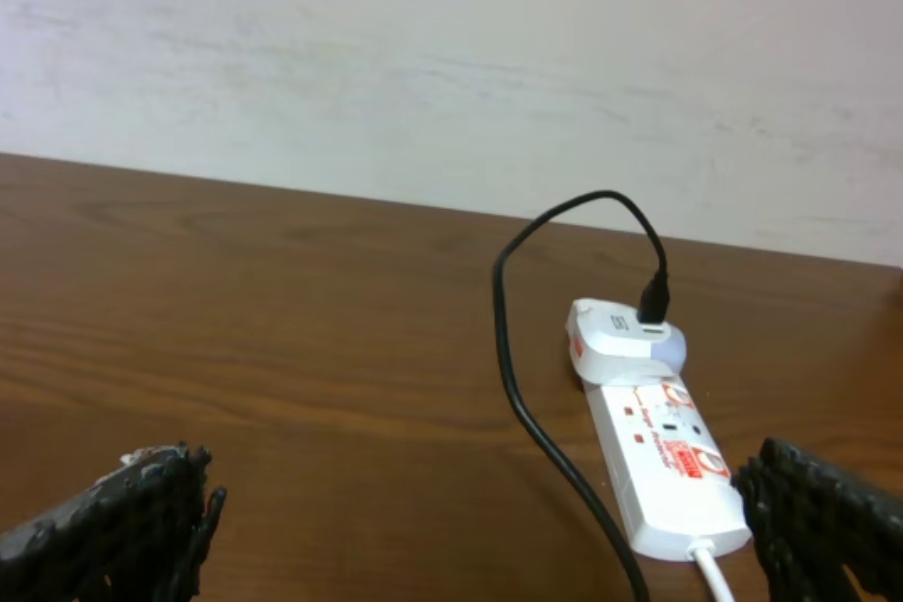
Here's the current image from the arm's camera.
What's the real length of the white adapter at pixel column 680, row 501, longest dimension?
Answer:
150 millimetres
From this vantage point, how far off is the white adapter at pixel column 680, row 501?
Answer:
272 millimetres
